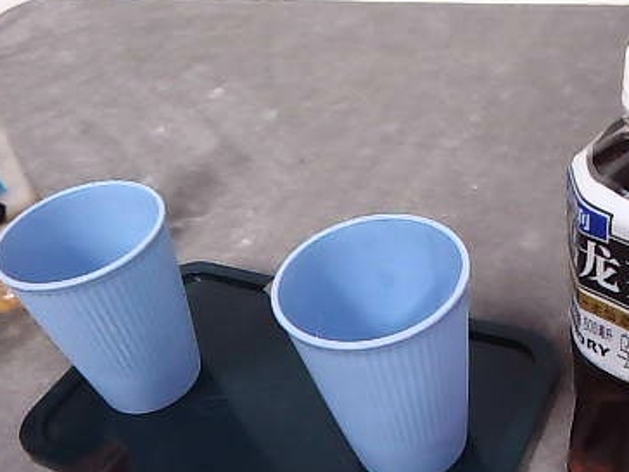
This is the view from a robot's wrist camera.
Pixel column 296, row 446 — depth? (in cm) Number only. 38.7
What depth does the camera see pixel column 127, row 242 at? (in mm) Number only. 421
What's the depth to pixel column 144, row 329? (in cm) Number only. 38.9
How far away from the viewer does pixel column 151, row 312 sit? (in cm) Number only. 38.7
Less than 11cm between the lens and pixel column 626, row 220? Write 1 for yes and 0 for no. 0
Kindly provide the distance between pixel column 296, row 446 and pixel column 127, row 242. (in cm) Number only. 14.0
